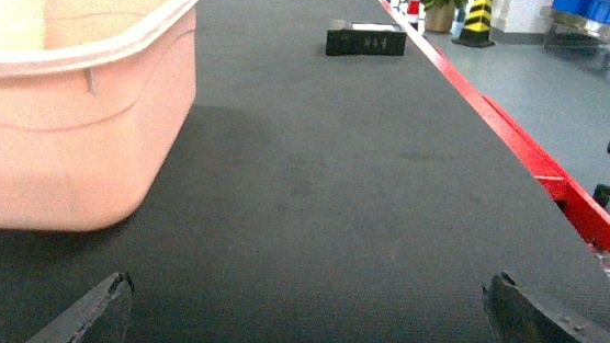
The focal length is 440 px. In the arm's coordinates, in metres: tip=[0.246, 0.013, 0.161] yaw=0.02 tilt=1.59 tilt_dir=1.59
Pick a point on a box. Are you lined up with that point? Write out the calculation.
Box: pixel (40, 100)
Where the gripper would land if lowered vertically: below the image
Gap right in the image ~ -0.142 m
Gap up in the image ~ 0.165 m
Image right, in the arm's axes = (cos(yaw), sin(yaw)) = (cos(0.02), sin(0.02)) = (1.000, 0.020)
Image up, in the arm's axes = (-sin(yaw), cos(yaw)) = (-0.020, 1.000)
Move = gap right * image right + gap up * image up = -0.142 * (1.000, 0.020) + 0.165 * (-0.020, 1.000) = (-0.145, 0.162) m
Target = tip + move = (0.246, 0.013) + (-0.145, 0.162) = (0.101, 0.175) m
Distance to move = sqrt((-0.145)**2 + 0.162**2) = 0.217 m
Lined up (within 0.02 m)? 0.217 >= 0.02, so no
